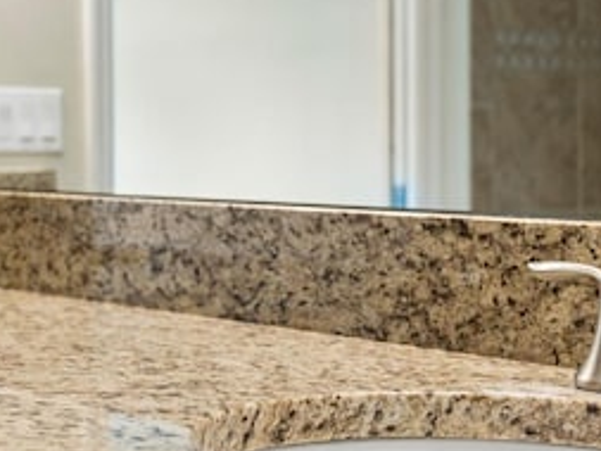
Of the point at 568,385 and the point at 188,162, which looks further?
the point at 188,162

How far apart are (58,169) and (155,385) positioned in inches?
30.5

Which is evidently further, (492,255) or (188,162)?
(188,162)

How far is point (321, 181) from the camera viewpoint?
57.2 inches

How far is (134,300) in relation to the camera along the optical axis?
1.64 m

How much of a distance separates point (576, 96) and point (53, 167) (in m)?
0.85

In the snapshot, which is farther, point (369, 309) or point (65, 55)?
point (65, 55)

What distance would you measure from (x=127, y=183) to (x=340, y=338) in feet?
1.42

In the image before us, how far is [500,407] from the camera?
3.54 ft

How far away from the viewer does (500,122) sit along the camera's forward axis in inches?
49.4

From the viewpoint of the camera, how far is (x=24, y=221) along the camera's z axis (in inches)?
71.5

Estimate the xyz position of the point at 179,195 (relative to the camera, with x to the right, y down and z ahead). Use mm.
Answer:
(-129, -32, 1616)

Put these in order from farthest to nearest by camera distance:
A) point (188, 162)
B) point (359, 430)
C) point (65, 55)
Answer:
point (65, 55) > point (188, 162) > point (359, 430)

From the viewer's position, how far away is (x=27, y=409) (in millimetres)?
1010

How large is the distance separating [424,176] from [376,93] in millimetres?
103

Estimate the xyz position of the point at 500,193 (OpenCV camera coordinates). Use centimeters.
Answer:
(17, -3, 126)

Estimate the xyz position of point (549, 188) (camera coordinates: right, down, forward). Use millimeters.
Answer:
(200, -30, 1221)

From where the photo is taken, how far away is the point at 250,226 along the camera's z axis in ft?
4.88

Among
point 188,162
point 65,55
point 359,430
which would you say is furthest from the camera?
point 65,55

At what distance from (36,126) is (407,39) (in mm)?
736

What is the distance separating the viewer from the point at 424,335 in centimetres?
132

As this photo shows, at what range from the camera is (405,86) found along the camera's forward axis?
136 cm

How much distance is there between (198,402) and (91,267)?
683mm
